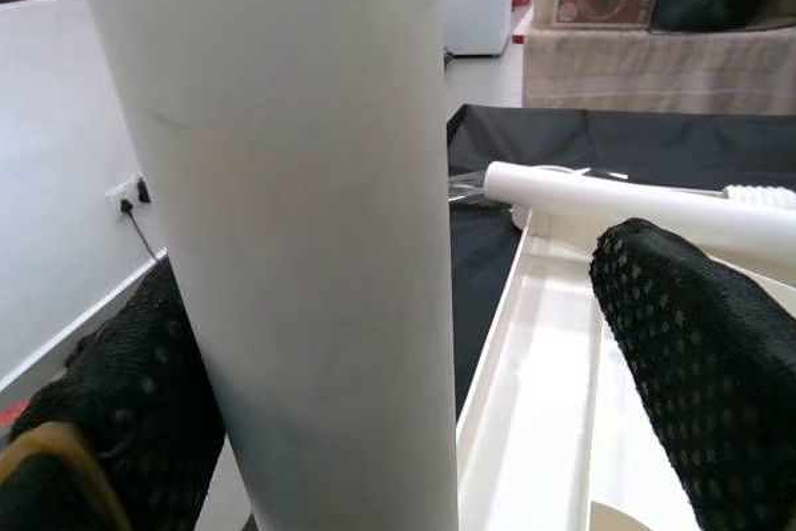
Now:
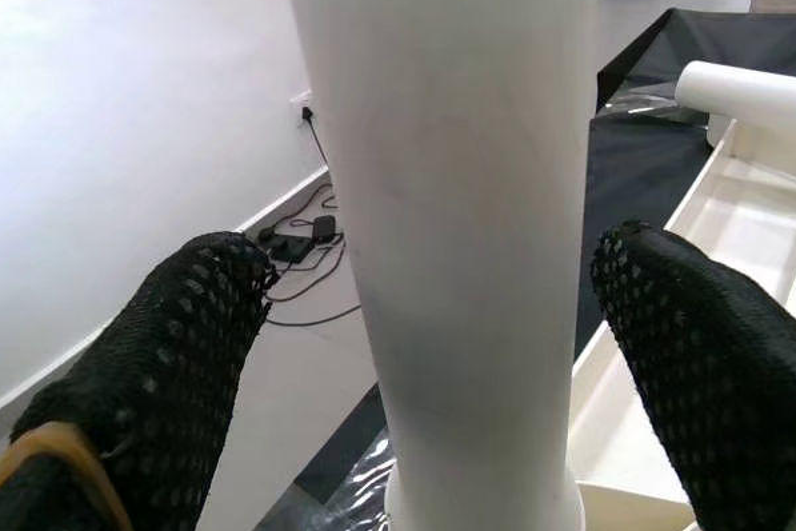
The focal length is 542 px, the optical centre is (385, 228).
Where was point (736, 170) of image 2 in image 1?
[540, 247]
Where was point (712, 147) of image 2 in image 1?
[519, 229]
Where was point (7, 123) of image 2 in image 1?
out of view
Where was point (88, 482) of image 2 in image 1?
on the gripper
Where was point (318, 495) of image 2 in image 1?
out of view
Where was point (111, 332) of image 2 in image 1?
on the gripper
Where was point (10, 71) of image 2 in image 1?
out of view
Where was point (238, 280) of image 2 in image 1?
on the gripper
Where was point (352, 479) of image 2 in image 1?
out of view
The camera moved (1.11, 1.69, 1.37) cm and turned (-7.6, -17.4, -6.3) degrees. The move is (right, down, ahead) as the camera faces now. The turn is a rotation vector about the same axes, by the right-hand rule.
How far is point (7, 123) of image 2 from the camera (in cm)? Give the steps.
In image 1: out of view, so can't triangulate
Estimated depth ≈ 95.3 cm
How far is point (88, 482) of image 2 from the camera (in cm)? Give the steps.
In image 1: it moves with the camera, so can't triangulate
Estimated depth ≈ 5.5 cm
